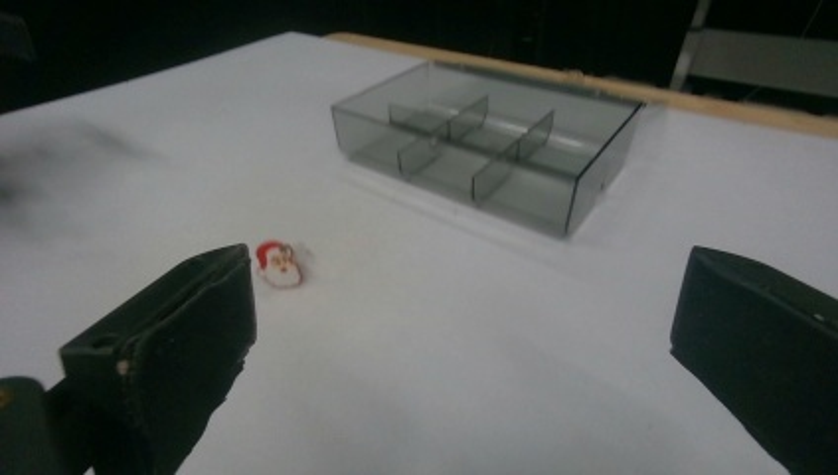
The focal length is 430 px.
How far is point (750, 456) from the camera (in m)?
0.156
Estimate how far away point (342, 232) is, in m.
0.269
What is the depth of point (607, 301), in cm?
21.6
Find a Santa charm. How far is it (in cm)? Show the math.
Location: (277, 272)
Edge pixels: (276, 241), (281, 287)
Size in the image = √((281 - 276)² + (287 - 241)²) = 46 px
Physical size ≈ 2.5 cm
Distance from the camera = focal length × physical size / size in the image = 430 × 2.5 / 46 = 23.4 cm
